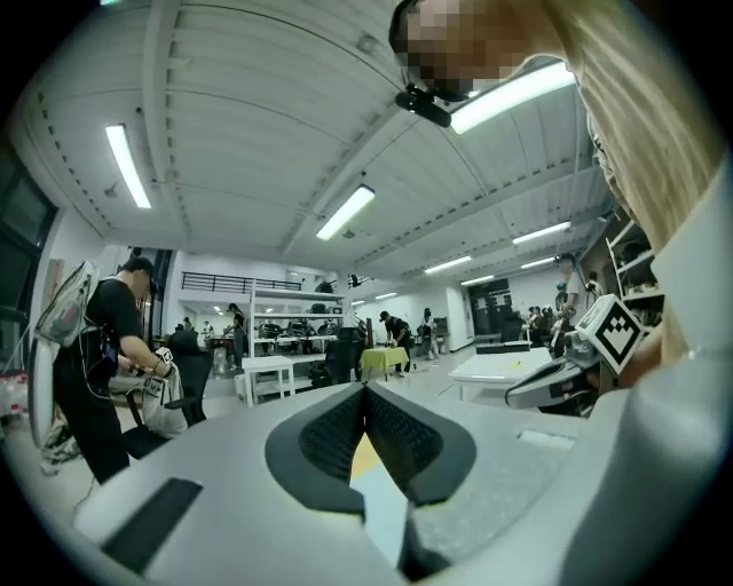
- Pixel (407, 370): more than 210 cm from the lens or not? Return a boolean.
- True
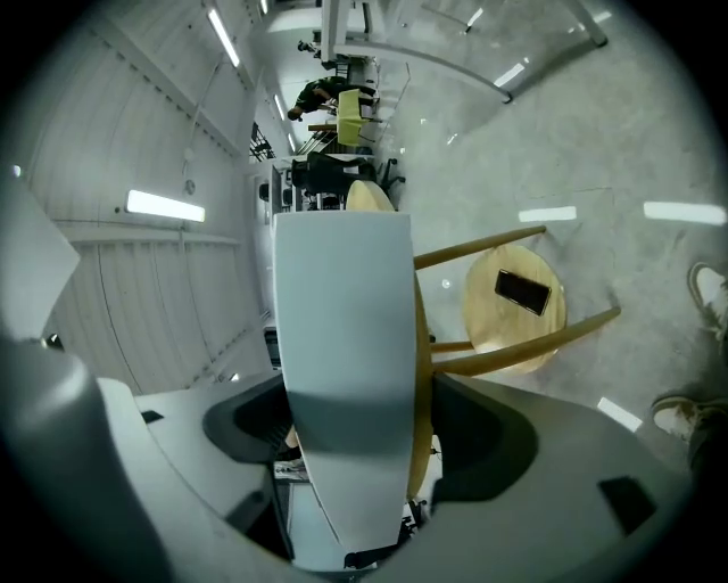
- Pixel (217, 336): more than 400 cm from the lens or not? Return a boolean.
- False
